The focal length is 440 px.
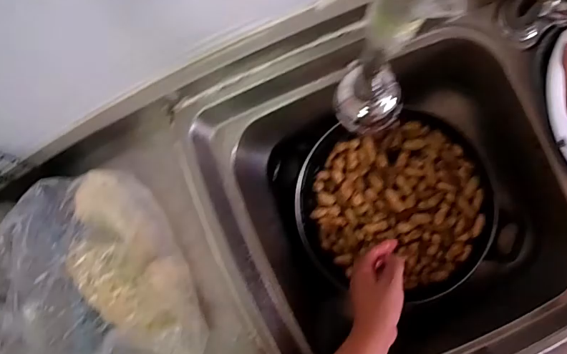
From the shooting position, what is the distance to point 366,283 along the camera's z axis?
493 mm

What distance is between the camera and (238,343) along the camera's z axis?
0.49 m

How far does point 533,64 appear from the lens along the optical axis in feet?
1.42

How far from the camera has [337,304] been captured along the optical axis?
589 millimetres

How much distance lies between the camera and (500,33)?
0.44 meters

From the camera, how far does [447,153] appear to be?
58.4 cm

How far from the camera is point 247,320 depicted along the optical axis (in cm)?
49.0

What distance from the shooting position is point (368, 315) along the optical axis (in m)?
0.46
